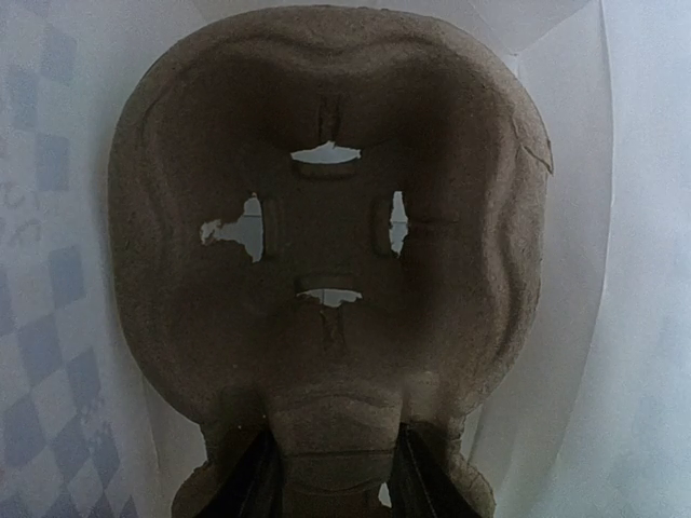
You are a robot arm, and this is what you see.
From the point at column 455, row 373 to the brown pulp carrier at column 325, row 248 it is 2 inches.
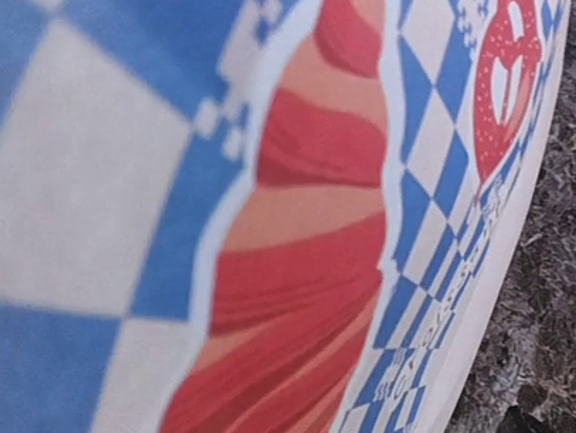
From the point at column 521, row 396 to the point at column 566, row 389 it is 1 inch.
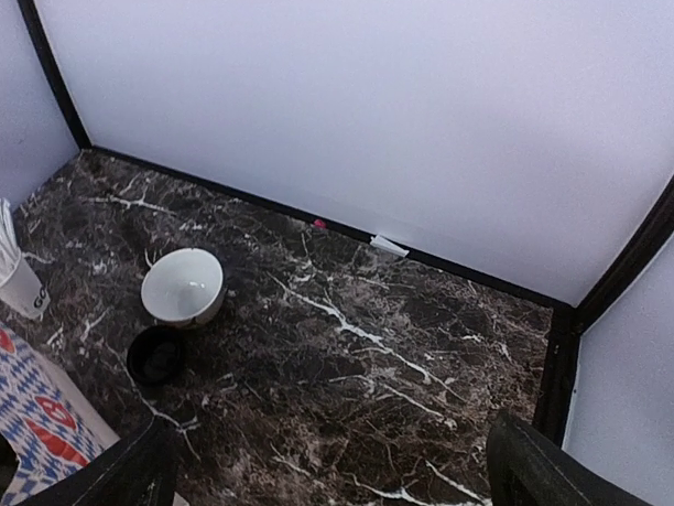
From the small white scrap at column 390, row 246 to the back wall at column 319, row 85 it is 11 inches.
